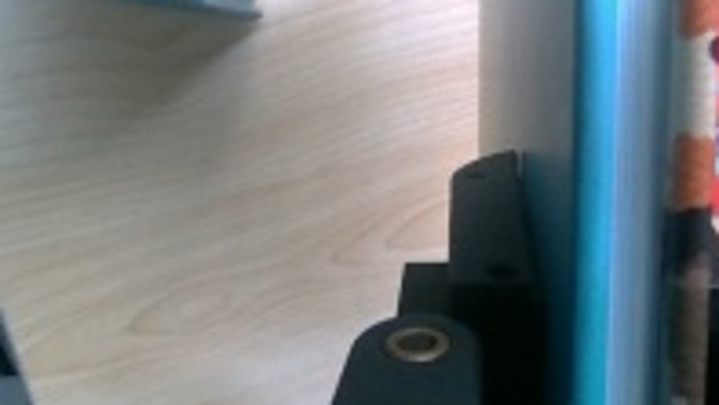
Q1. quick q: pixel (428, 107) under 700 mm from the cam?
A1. Yes.

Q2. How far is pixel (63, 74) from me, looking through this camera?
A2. Estimated at 367 mm.

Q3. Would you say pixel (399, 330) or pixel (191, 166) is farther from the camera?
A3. The farther one is pixel (191, 166).

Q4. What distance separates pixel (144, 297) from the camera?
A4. About 381 mm.

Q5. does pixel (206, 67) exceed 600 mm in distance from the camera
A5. No.

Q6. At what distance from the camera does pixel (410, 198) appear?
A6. Looks like 410 mm.

